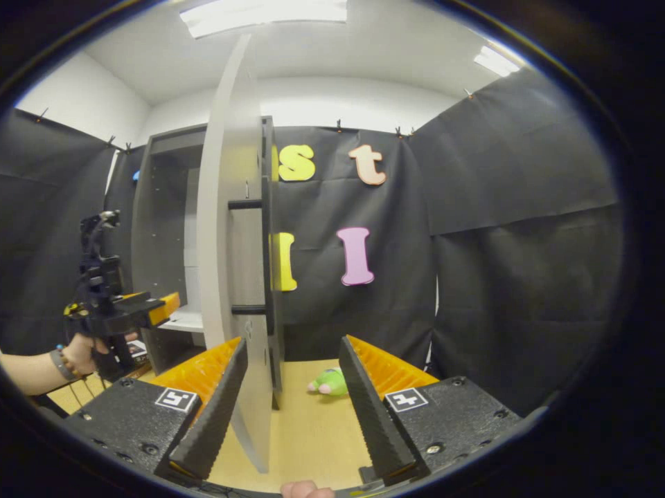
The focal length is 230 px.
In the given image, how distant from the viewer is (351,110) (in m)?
1.218

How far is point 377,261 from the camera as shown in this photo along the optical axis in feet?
3.443

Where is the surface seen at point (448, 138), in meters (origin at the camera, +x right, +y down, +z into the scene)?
(0.624, -0.626, 0.887)

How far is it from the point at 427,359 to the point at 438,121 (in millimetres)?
1465

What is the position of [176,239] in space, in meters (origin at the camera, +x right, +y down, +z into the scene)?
(-0.518, -0.040, 0.609)

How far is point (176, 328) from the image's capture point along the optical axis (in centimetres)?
43.8

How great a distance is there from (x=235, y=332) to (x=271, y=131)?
22.56 inches

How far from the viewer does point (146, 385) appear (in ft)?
0.163

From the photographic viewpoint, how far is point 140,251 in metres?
0.417

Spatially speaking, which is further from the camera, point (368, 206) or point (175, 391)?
point (368, 206)

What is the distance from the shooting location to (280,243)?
3.248 feet

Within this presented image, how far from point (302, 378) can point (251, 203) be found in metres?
0.841

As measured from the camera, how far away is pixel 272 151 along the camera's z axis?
1.709 feet

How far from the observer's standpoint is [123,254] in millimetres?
721

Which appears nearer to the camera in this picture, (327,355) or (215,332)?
(215,332)

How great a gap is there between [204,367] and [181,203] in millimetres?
765

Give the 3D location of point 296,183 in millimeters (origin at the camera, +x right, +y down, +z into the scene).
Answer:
(-168, -371, 1051)

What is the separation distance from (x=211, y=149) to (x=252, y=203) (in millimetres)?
63

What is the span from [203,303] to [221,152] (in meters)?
0.131

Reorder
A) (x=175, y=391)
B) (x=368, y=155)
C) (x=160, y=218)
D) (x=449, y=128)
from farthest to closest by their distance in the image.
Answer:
1. (x=368, y=155)
2. (x=449, y=128)
3. (x=160, y=218)
4. (x=175, y=391)

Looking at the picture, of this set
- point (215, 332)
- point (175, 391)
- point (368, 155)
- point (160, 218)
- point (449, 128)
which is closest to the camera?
point (175, 391)

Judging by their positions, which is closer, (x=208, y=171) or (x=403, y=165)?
(x=208, y=171)

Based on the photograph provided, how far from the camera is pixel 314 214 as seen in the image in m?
1.045
